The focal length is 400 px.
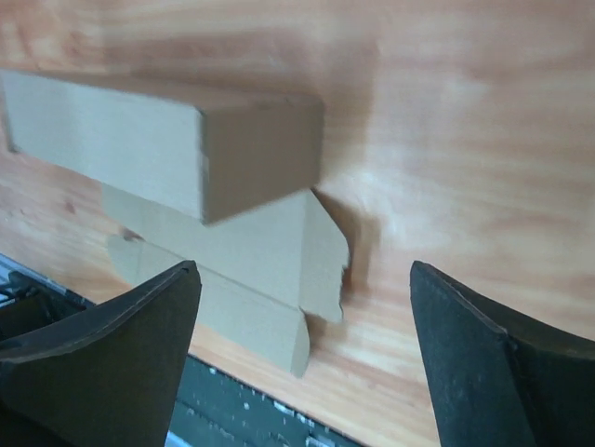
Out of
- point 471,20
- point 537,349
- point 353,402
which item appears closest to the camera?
point 537,349

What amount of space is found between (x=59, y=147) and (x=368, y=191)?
0.170 meters

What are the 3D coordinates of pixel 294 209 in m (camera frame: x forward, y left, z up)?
(0.258, 0.002, 0.009)

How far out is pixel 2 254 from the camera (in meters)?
0.597

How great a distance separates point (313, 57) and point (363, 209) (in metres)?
0.089

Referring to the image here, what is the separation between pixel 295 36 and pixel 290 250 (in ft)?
0.430

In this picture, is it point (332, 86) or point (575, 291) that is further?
point (332, 86)

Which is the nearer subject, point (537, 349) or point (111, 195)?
point (537, 349)

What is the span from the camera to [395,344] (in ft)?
0.798

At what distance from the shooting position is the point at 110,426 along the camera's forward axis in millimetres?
84

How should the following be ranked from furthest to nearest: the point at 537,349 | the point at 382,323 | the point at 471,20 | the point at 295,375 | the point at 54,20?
the point at 54,20 → the point at 295,375 → the point at 382,323 → the point at 471,20 → the point at 537,349

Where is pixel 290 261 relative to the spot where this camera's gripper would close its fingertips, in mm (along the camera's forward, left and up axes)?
(123, 1, -8)

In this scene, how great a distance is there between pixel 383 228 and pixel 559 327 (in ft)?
0.320

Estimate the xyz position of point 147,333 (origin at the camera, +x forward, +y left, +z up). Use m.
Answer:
(0.101, 0.038, -0.028)

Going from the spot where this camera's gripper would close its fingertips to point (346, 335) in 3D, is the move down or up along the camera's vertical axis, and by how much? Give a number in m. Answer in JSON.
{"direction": "down", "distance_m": 0.057}

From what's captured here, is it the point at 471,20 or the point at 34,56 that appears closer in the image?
the point at 471,20

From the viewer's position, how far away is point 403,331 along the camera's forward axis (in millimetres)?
237

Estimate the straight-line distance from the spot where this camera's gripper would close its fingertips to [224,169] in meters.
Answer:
0.055

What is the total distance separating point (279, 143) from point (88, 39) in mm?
236

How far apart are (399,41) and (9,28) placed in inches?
15.96

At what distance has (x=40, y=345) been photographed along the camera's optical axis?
0.071 m

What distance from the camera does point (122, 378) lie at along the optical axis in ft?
0.289

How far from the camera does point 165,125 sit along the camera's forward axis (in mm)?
165

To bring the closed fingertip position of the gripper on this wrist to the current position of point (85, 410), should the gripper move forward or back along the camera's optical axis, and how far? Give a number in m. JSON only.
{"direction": "back", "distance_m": 0.075}

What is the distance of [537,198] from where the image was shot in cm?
17.7

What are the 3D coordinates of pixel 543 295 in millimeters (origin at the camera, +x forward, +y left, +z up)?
(187, -118, -34)

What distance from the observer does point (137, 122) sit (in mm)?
175
